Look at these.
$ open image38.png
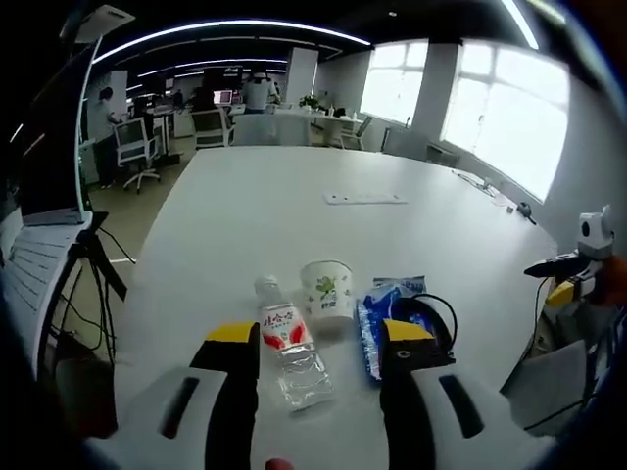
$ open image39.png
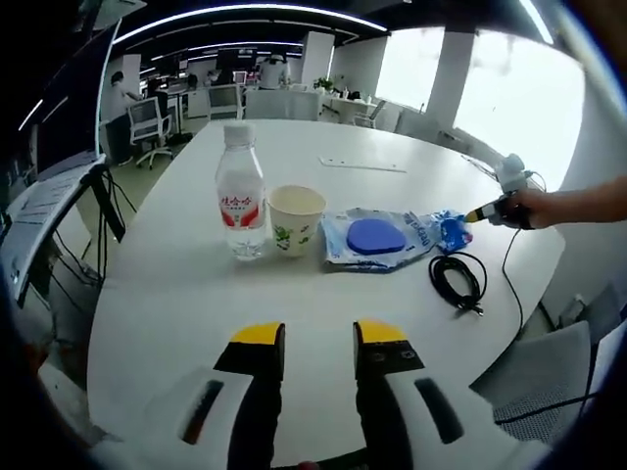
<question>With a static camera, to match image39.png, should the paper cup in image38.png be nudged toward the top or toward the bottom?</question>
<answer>Toward the top</answer>
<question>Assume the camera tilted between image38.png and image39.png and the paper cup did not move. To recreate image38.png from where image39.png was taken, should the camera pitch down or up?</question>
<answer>Up</answer>
